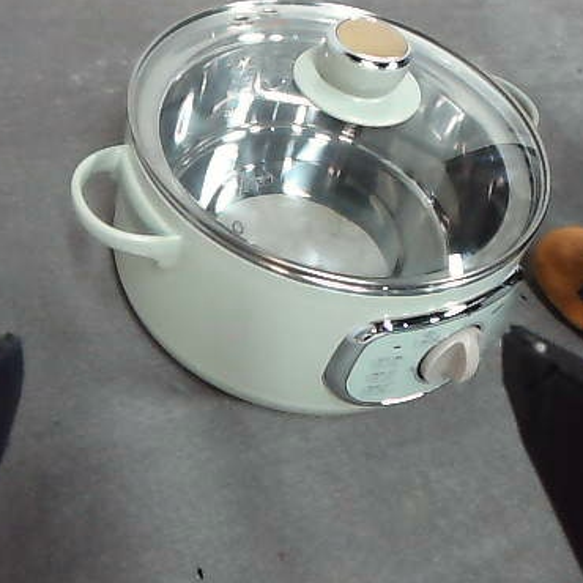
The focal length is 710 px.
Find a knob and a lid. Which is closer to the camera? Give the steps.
Knob: pixel (453, 358), depth ≈ 36.1 cm
Lid: pixel (326, 141), depth ≈ 50.9 cm
Comparison: 36.1 < 50.9
Answer: knob
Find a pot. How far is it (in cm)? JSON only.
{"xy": [334, 188], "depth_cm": 53.3}
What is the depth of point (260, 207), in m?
0.528
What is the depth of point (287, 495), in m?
0.393
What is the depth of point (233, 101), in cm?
47.6
